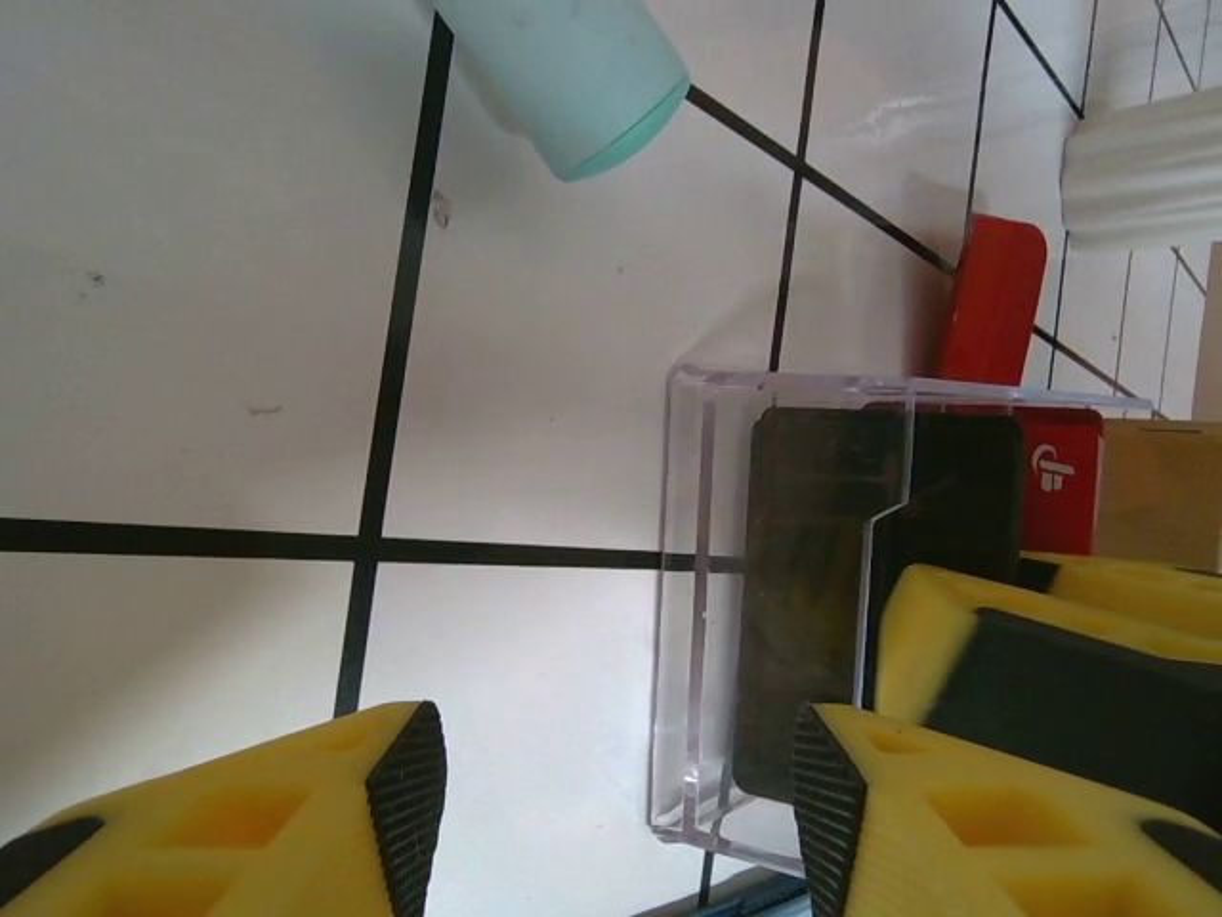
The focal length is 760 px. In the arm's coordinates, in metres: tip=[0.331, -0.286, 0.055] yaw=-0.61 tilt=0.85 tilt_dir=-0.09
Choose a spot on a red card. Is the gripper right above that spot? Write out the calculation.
Red card: at (1062, 434)
Spot straight below the gripper: (423, 650)
Offset right in the picture ≈ 0.141 m
Offset up in the picture ≈ 0.034 m
Picture right, in the arm's axes = (cos(yaw), sin(yaw)) = (cos(-0.61), sin(-0.61)) = (0.820, -0.573)
Picture up, in the arm's axes = (-sin(yaw), cos(yaw)) = (0.573, 0.820)
Move = offset right × picture right + offset up × picture up = 0.141 × (0.820, -0.573) + 0.034 × (0.573, 0.820) = (0.135, -0.053) m
Target = tip + move = (0.331, -0.286) + (0.135, -0.053) = (0.466, -0.339) m
Length of the move = √(0.135² + (-0.053)²) = 0.145 m
Lined up (within 0.02 m)? 0.145 ≥ 0.02, so no
